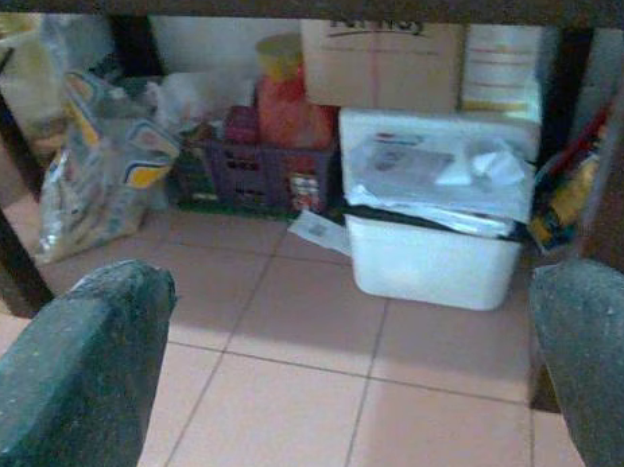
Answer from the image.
Input: quick check: the spot at pixel column 456, row 291 or the spot at pixel column 360, row 442 closer to cam? Answer in JSON.
Output: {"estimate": "spot at pixel column 360, row 442"}
Input: depth from camera for the spot at pixel column 310, row 127
Measure in mm. Answer in JSON.
Output: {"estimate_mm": 1170}
Input: Let me check the distance from the spot at pixel column 456, row 291 to the spot at pixel column 310, row 127. Measure in mm. Answer in JSON.
Output: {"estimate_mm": 462}
Input: Which object has the greater depth, the spot at pixel column 202, row 101 or the spot at pixel column 213, row 440? Answer in JSON.
Output: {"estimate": "spot at pixel column 202, row 101"}
Input: Tell me the distance between the spot at pixel column 360, row 442 and the spot at pixel column 152, row 175. Measure in mm. Answer in JSON.
Output: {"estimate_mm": 696}
Input: How far back from the lens is the spot at pixel column 201, row 81? Measure in mm. Answer in JSON.
Output: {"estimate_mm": 1258}
Input: camera to the spot at pixel column 152, row 175 distance pls
Measure in mm. Answer in JSON.
Output: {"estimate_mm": 1179}
Input: how far is the spot at pixel column 202, row 101 from the spot at pixel column 201, row 81 in real life
Measure in mm. Answer in JSON.
Output: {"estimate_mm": 45}
